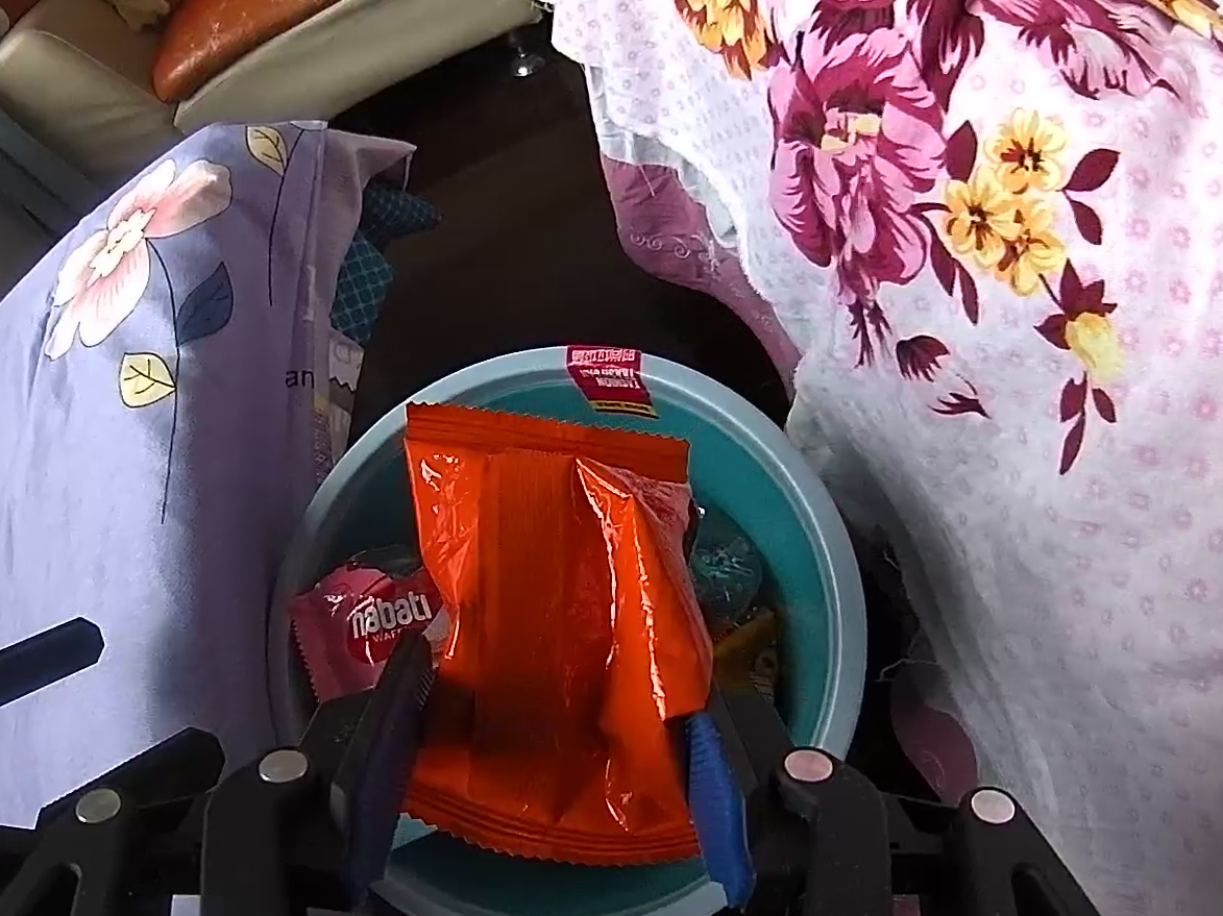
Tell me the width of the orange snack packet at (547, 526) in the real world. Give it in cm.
Close to 4.5 cm.
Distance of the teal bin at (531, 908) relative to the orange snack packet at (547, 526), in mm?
172 mm
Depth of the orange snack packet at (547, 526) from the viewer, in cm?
11.7 cm, roughly.
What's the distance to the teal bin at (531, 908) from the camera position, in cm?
20.2 cm from the camera.
